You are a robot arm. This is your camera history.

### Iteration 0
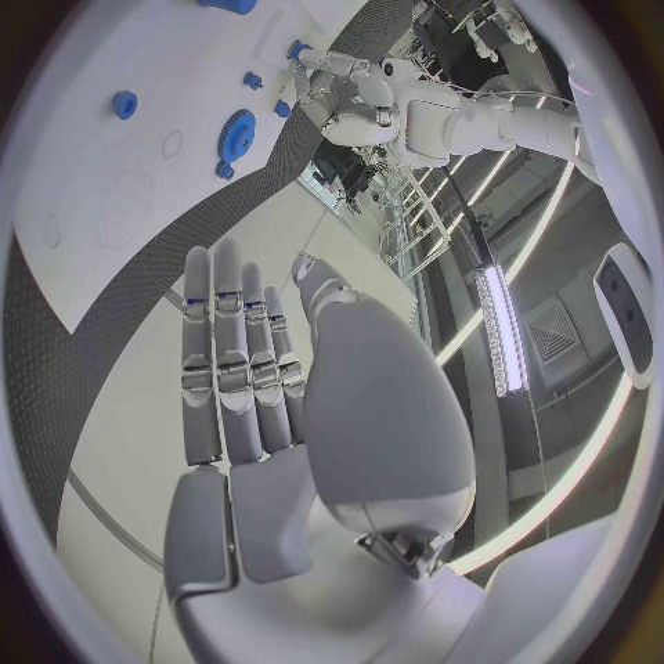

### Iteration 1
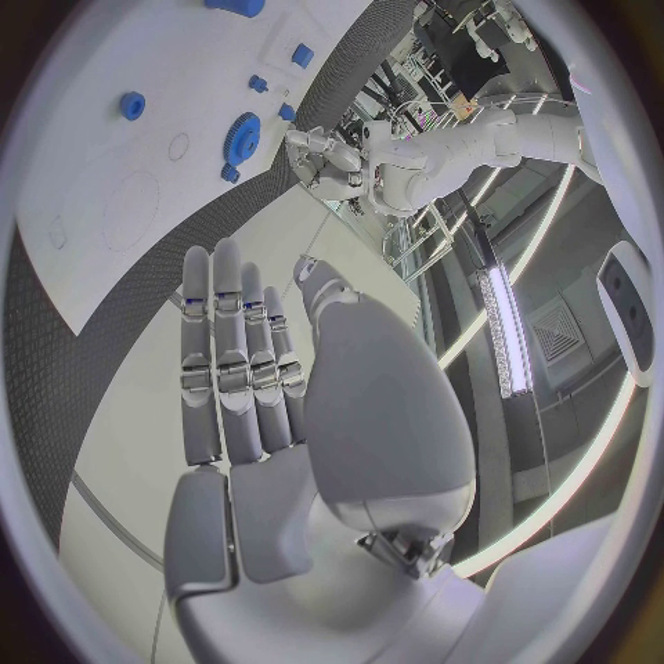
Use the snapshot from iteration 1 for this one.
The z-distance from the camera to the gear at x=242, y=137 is 16.8 cm.
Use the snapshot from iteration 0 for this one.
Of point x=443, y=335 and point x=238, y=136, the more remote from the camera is point x=443, y=335.
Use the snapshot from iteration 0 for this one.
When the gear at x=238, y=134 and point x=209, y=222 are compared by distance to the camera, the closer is the gear at x=238, y=134.
